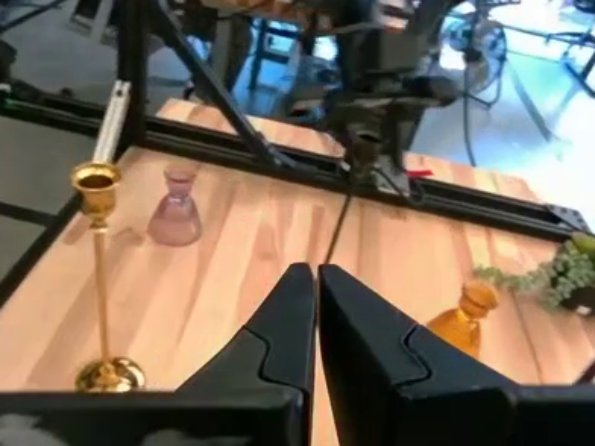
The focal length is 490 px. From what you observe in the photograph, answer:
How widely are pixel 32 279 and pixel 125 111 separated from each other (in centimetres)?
29.6

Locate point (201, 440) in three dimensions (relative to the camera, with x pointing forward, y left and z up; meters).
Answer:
(0.034, 0.007, -0.015)

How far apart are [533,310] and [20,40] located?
327.6 centimetres

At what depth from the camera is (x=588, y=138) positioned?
337.5 centimetres

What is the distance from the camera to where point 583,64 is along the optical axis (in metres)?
4.46

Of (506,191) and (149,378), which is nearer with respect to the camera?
(149,378)

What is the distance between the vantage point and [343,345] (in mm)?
85

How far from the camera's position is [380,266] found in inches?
26.20

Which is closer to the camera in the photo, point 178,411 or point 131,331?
point 178,411

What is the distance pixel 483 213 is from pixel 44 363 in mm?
643

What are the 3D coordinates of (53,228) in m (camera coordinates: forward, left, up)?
(0.597, 0.301, -0.006)

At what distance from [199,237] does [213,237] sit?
0.02 meters

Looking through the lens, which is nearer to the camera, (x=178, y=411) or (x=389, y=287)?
(x=178, y=411)

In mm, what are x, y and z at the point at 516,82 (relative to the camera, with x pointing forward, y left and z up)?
(4029, -1779, 1143)

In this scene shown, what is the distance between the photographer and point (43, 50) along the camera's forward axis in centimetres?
286.4

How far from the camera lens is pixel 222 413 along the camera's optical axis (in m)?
0.04

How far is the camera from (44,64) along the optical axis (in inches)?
107.35

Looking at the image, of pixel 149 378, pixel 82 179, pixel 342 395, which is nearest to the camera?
pixel 342 395

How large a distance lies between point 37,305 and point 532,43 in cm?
500.9

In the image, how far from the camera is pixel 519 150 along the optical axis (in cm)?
304.2

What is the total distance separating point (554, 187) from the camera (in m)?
2.75

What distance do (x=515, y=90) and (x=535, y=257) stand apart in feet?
11.66

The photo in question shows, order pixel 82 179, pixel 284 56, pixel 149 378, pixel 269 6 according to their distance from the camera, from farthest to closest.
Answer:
pixel 284 56, pixel 269 6, pixel 149 378, pixel 82 179
